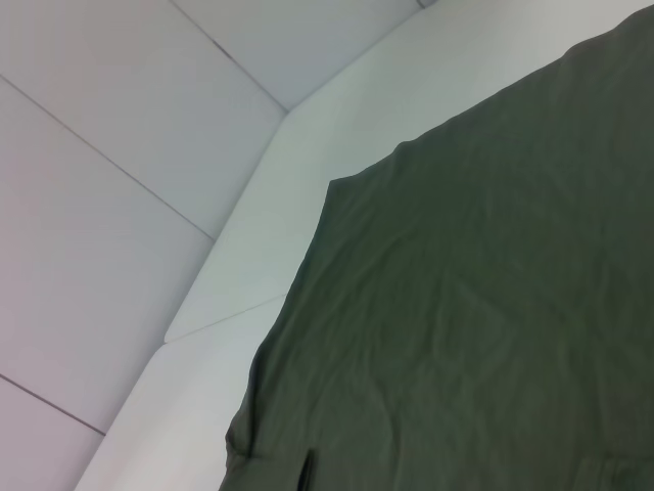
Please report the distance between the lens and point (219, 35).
117.5 cm
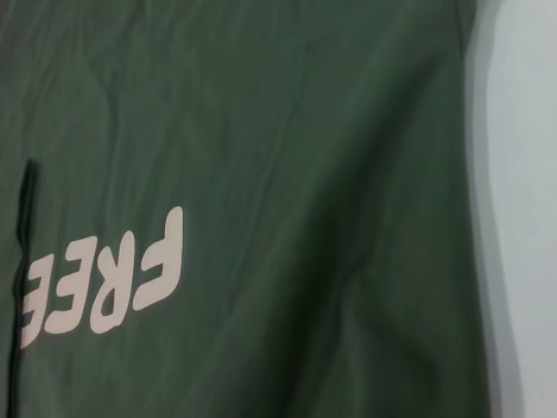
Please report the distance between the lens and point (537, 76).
22.8 cm
